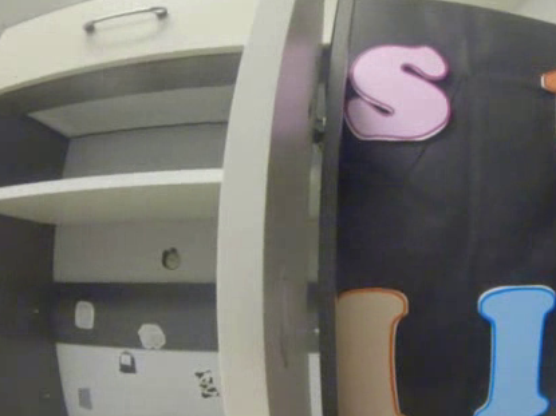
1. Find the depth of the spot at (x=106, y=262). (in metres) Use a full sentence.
Along the camera's viewing axis, the spot at (x=106, y=262) is 0.711 metres out.
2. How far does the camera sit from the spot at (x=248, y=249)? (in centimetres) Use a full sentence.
In this image, the depth of the spot at (x=248, y=249) is roughly 13.7 centimetres.
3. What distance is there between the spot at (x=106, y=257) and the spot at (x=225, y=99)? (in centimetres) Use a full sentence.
The spot at (x=225, y=99) lies at a distance from the spot at (x=106, y=257) of about 35.8 centimetres.
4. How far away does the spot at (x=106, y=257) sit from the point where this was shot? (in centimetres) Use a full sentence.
In this image, the depth of the spot at (x=106, y=257) is roughly 71.3 centimetres.
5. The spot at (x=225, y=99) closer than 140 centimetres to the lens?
yes
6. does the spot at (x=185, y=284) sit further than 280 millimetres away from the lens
yes
